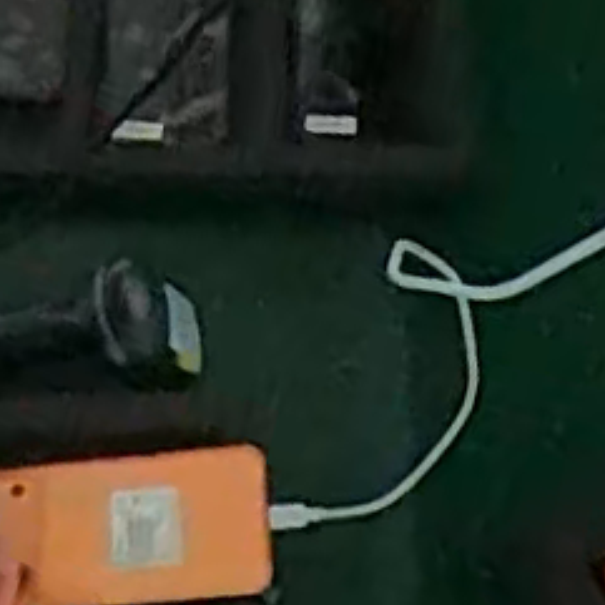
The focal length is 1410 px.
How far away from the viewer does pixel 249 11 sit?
3.044 ft

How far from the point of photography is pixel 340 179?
0.886 meters

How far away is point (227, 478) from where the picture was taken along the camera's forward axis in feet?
2.349

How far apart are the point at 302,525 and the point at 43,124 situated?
335 mm

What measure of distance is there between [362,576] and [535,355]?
0.145 metres

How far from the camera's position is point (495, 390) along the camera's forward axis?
0.751 metres

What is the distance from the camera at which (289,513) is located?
0.715 metres

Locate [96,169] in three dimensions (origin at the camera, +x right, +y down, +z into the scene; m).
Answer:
(-0.130, -0.084, 0.892)

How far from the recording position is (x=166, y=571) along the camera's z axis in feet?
2.310

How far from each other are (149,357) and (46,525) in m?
0.120

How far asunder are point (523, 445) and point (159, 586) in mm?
207

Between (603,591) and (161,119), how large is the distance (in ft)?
1.295

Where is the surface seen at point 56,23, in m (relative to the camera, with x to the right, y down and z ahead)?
(-0.158, -0.179, 0.914)

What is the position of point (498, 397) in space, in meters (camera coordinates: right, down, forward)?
(0.103, 0.051, 0.751)

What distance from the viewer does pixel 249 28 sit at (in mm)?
924

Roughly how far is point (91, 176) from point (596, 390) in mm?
346

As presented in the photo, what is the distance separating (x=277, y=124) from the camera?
0.912 meters

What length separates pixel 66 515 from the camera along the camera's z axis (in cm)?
71.3

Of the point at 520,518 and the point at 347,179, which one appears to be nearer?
the point at 520,518
